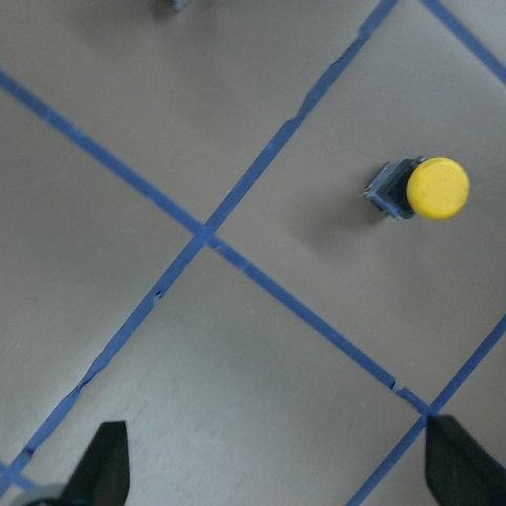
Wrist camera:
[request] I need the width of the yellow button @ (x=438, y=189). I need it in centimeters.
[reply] 3.7 centimeters
